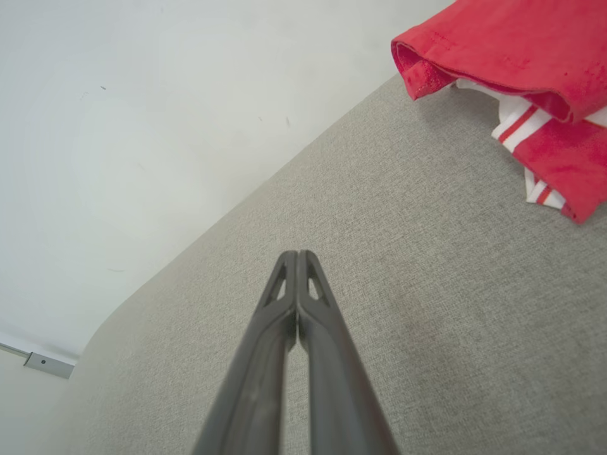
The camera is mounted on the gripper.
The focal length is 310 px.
Of the two, the point at (506, 100) and the point at (263, 313), which is closest to the camera?
The point at (263, 313).

Please report the distance between the lens and the point at (534, 304). No need to be exact. Spell it out.
Five inches.

What distance separates the point at (496, 77) from the camera? No need to be exact. Spell it out.
Six inches.

